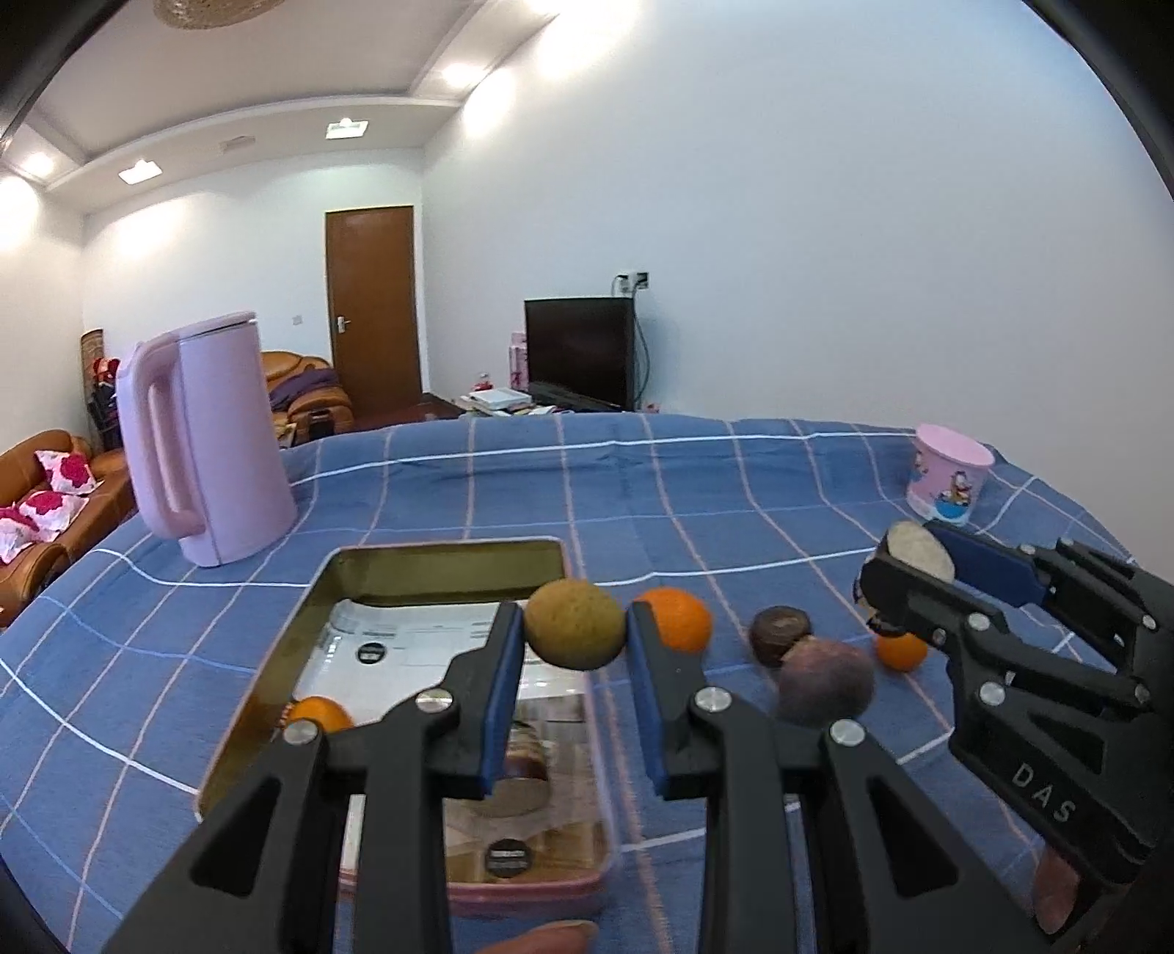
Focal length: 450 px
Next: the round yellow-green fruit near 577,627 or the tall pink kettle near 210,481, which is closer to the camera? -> The round yellow-green fruit.
